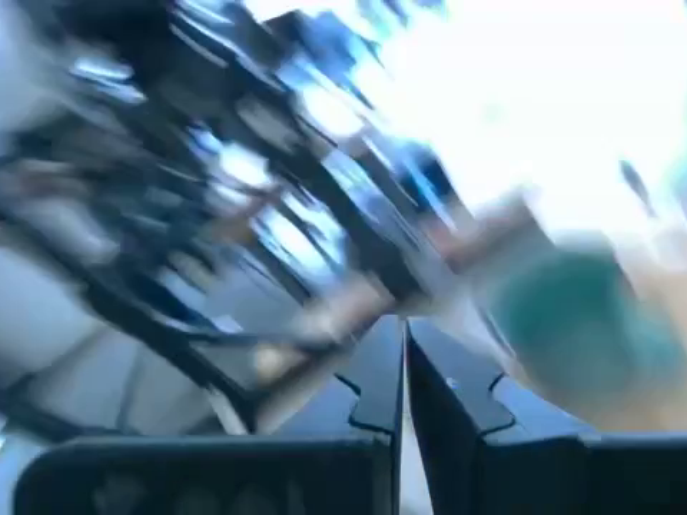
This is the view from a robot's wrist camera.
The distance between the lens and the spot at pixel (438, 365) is 3.1 inches.
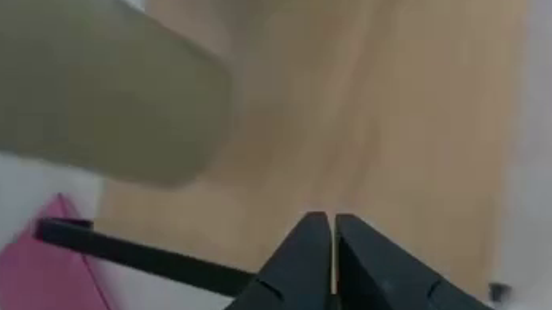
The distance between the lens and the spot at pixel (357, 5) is 8.8 inches.
